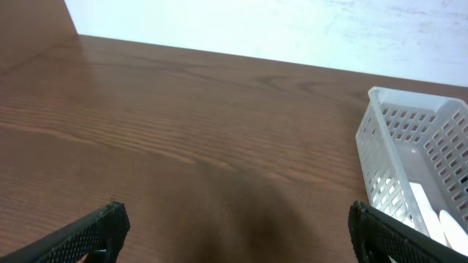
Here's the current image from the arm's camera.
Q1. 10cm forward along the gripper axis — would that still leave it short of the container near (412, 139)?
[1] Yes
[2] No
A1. [1]

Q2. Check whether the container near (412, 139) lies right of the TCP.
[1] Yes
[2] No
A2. [1]

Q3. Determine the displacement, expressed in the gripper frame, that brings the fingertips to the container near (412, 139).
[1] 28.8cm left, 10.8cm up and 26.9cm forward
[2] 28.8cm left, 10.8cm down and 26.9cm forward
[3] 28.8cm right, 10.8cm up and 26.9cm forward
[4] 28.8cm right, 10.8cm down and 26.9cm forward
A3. [4]

